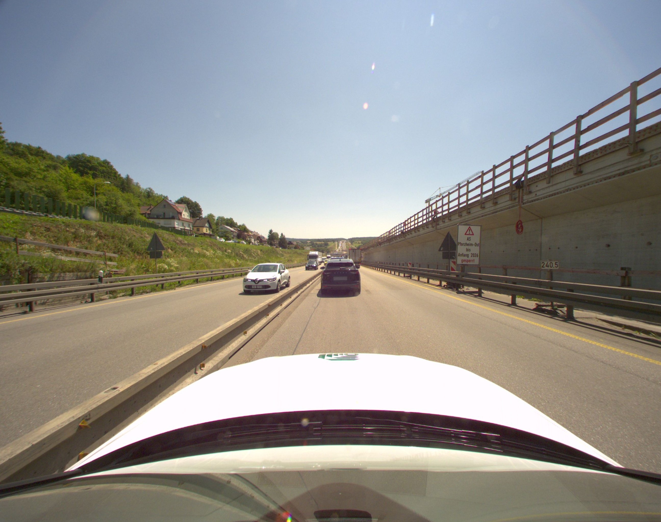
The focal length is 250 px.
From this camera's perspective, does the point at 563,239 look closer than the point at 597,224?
No

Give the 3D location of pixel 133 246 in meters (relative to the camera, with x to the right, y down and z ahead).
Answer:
(-17.34, -1.10, 21.25)

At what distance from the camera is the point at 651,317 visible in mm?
4404

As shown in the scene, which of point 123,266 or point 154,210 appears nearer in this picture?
point 123,266

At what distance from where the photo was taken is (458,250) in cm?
1220

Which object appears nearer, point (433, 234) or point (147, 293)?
point (147, 293)

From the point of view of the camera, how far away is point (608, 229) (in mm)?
8613

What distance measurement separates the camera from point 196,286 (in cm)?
1579

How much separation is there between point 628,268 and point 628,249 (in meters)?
2.15

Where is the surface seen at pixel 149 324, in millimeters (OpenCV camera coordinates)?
(-4573, 1585, 6107)

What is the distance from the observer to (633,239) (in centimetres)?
790

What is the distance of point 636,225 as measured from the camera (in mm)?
7790

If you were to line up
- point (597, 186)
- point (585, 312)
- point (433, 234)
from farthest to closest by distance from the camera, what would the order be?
1. point (433, 234)
2. point (597, 186)
3. point (585, 312)

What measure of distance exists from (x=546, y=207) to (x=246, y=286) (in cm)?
1554

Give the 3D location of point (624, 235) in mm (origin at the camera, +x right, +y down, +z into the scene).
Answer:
(9531, -790, 8148)

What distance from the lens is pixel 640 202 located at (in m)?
7.68

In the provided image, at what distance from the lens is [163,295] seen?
11.8 meters

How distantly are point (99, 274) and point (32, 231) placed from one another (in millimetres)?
9352

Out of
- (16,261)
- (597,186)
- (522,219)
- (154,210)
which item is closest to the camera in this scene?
(597,186)

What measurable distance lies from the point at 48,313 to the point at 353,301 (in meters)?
9.84

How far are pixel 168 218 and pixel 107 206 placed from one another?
3915cm

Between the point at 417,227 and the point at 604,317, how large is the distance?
20.3m

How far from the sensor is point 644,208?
7.60m
